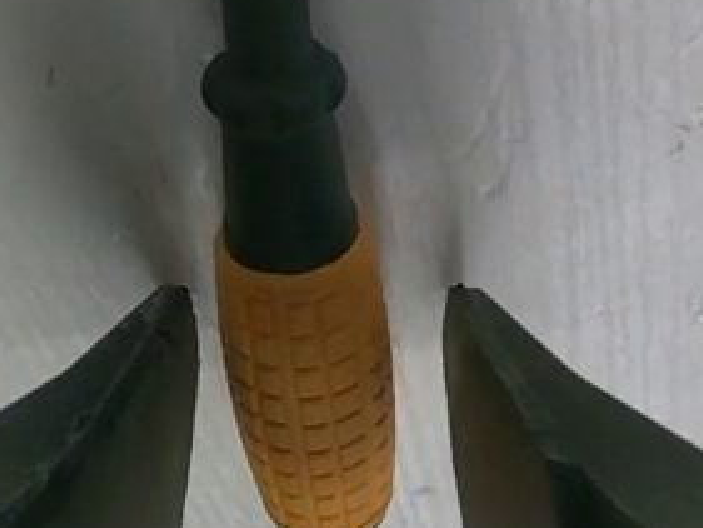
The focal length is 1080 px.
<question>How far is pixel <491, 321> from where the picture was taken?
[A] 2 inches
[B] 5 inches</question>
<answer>B</answer>
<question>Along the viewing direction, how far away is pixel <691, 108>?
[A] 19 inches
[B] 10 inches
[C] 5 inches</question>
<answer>C</answer>
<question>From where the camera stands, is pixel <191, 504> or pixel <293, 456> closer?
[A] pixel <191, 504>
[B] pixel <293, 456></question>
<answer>B</answer>
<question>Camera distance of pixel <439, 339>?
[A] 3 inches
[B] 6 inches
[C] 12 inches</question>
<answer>B</answer>
